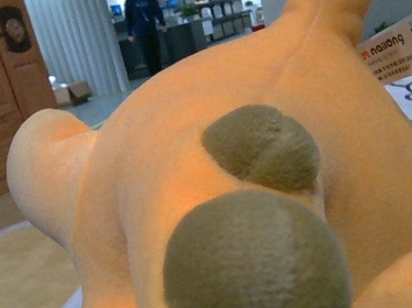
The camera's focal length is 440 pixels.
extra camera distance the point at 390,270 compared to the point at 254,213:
4.8 centimetres
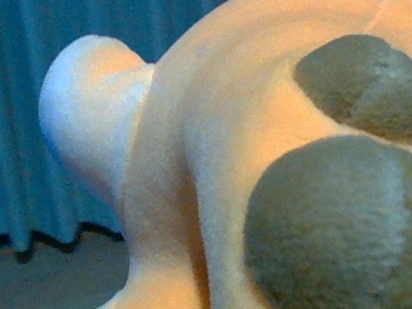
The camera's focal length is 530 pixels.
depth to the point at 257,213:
6.6 centimetres
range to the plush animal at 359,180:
6.3 centimetres
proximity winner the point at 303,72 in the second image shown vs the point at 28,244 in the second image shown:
the point at 303,72 in the second image shown
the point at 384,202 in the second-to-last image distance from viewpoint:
11.6 centimetres
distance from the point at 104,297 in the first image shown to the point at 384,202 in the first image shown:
7.8 centimetres
